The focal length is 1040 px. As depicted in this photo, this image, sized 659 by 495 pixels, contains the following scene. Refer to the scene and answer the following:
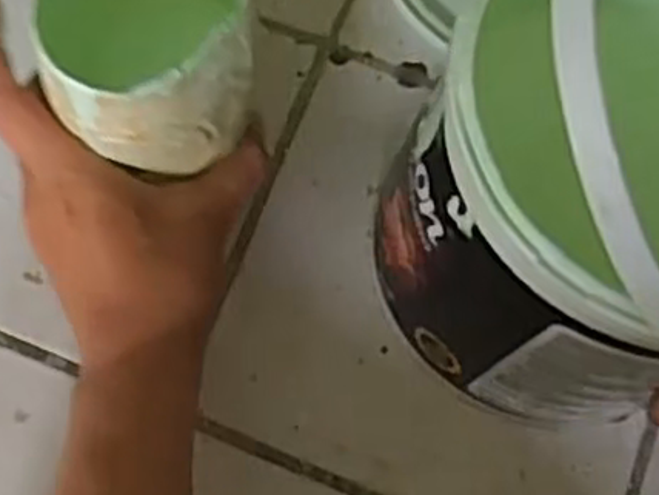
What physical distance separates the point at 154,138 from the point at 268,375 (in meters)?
0.16

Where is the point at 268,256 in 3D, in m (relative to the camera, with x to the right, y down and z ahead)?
(-0.032, 0.005, 0.530)

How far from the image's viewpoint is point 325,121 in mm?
563

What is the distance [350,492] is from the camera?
500mm

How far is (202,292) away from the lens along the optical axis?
0.42 m

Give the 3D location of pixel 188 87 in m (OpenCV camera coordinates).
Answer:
(-0.053, -0.060, 0.386)

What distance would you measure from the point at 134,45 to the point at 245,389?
17.4 centimetres

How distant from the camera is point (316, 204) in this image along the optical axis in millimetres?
544

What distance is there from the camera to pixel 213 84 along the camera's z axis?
0.40m

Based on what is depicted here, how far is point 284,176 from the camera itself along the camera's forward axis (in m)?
0.55

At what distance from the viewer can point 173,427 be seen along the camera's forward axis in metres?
0.38

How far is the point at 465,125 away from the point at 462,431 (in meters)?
0.20

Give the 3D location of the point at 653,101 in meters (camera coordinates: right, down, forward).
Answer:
(0.139, -0.064, 0.486)

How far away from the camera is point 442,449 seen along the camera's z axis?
0.51 m

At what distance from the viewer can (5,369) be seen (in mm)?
494
